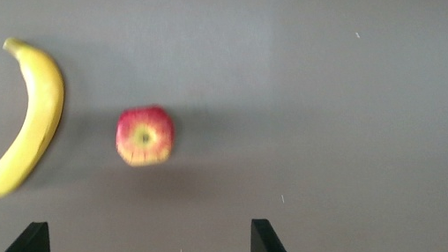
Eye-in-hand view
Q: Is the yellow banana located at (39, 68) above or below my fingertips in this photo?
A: Above
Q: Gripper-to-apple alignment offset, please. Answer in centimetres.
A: Left 2.2 centimetres, then up 1.1 centimetres
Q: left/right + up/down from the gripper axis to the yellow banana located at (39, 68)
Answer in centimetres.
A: Left 15.0 centimetres, then up 7.7 centimetres
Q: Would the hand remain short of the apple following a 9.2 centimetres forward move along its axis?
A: Yep
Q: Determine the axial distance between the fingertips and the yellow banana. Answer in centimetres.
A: 24.9 centimetres
